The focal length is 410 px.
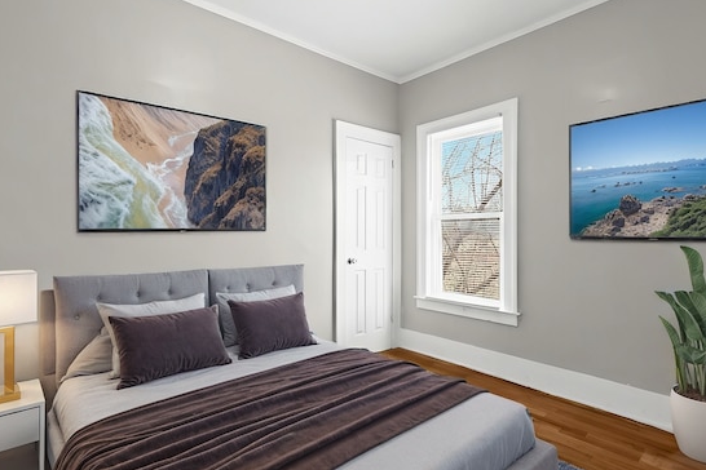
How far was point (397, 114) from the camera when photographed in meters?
4.36

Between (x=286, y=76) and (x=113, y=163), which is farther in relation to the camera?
(x=286, y=76)

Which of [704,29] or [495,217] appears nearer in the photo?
[704,29]

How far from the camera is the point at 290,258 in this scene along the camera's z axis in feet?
11.4

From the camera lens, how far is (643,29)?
2.64 metres

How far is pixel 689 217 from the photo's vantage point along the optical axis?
246 cm

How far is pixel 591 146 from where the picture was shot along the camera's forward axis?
2885 mm

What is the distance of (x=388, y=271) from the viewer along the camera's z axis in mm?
4262

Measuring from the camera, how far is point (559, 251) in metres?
3.09

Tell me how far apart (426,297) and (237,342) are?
6.69 ft

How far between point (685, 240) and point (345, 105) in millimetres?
2835

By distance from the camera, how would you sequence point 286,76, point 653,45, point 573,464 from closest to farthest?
1. point 573,464
2. point 653,45
3. point 286,76

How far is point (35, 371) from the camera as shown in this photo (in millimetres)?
2351

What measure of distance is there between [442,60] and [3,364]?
3964mm

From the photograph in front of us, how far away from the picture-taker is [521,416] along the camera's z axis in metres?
1.80

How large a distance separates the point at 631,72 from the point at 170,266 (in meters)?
3.39

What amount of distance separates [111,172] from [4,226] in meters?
0.61

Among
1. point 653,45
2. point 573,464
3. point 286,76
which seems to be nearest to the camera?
point 573,464

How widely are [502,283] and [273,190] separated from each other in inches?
82.3

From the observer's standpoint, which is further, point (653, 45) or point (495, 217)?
point (495, 217)

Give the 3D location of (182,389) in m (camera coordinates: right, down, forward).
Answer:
(-0.82, 0.75, 1.99)

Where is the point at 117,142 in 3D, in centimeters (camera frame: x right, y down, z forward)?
(-149, -58, 258)

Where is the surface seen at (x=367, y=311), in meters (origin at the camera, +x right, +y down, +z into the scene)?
(0.15, 0.77, 4.07)
